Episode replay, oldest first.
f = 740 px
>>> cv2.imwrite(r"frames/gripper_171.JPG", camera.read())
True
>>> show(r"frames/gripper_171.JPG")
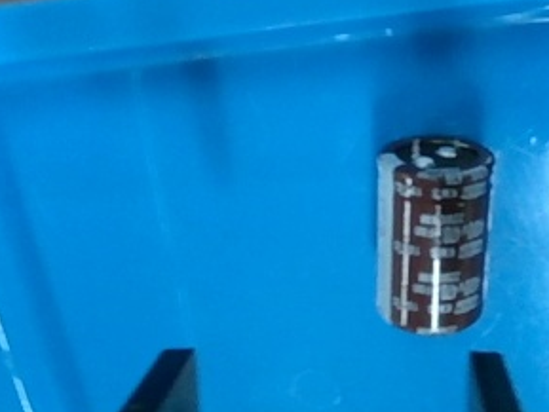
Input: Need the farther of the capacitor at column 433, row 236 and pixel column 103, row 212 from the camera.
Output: pixel column 103, row 212
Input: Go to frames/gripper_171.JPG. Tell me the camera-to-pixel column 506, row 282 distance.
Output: 21.2 centimeters
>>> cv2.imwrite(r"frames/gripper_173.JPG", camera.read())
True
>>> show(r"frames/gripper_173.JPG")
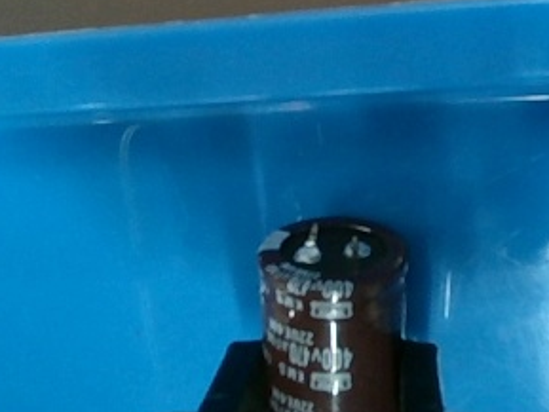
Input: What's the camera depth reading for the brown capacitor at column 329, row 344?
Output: 14.1 centimeters
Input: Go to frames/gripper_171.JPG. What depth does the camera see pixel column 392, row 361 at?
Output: 23.4 centimeters
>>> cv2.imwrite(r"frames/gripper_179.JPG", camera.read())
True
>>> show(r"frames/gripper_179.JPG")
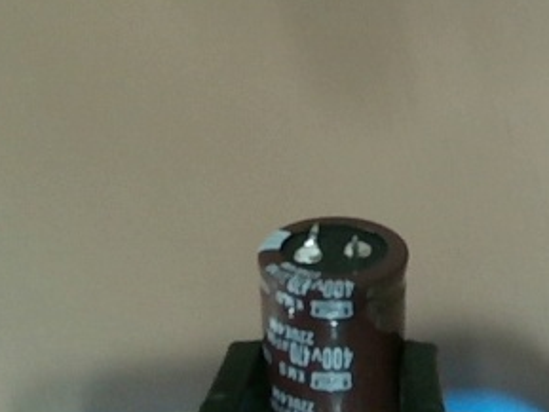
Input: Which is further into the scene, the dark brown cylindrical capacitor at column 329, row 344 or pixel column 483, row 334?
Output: pixel column 483, row 334
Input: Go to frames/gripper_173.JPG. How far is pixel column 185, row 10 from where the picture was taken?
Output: 15.6 centimeters
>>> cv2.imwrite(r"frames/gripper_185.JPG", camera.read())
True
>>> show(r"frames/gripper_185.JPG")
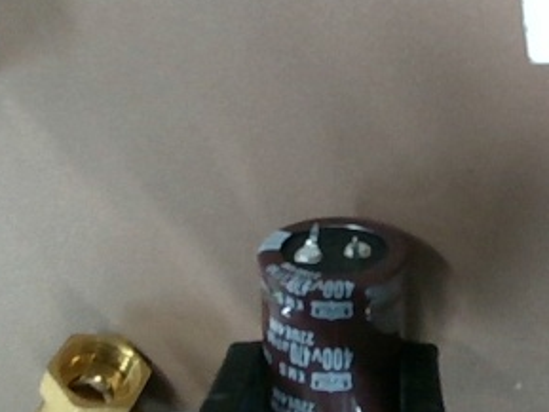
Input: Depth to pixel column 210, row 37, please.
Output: 16.6 centimeters
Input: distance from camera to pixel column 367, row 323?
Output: 13.9 centimeters
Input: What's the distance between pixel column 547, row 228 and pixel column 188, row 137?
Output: 8.5 centimeters
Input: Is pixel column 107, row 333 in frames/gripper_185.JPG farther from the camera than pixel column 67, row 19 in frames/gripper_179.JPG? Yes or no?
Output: no
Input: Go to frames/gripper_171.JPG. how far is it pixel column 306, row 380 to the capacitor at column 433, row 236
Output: 8.6 centimeters
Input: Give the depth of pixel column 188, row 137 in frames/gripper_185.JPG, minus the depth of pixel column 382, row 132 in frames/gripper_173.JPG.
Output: 2.7 centimeters
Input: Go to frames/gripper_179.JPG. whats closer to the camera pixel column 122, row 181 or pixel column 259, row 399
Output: pixel column 259, row 399
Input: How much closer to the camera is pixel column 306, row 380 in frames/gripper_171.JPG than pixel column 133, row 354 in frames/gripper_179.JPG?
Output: 10.2 centimeters
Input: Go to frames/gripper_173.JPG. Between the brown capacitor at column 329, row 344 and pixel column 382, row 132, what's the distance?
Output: 4.4 centimeters
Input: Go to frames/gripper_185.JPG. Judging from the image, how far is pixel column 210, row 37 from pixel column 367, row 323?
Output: 7.3 centimeters
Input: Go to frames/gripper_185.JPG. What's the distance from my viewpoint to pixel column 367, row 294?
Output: 13.7 centimeters
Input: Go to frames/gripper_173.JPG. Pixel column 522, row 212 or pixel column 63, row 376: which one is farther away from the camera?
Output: pixel column 63, row 376
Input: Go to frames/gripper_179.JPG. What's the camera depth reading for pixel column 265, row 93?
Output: 29.0 centimeters
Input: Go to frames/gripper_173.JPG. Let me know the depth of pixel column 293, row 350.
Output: 14.5 centimeters
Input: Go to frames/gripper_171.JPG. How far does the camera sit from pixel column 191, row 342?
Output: 25.1 centimeters
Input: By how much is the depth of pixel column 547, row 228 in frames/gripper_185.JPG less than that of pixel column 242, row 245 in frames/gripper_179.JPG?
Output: 16.8 centimeters
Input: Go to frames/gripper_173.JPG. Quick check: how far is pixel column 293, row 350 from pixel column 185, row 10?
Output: 7.3 centimeters
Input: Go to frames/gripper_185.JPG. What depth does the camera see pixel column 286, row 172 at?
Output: 16.9 centimeters
